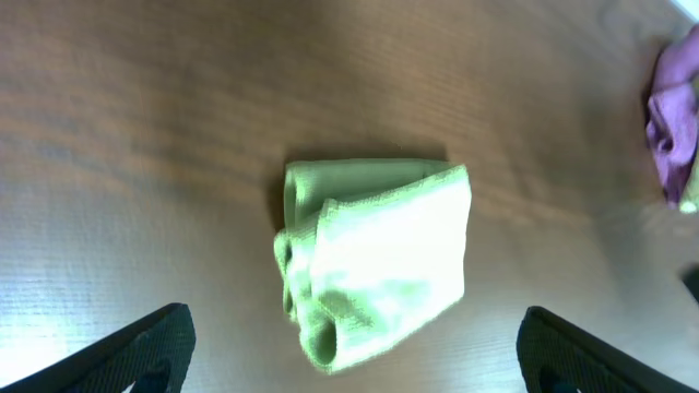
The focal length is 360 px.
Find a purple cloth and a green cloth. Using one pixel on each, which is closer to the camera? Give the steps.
Purple cloth: at (673, 126), depth ≈ 47.0 cm
Green cloth: at (369, 245), depth ≈ 22.0 cm
Compare the depths: 22.0 < 47.0
Closer: green cloth
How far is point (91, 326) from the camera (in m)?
0.190
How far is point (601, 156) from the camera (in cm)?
45.0
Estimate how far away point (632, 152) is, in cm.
49.4
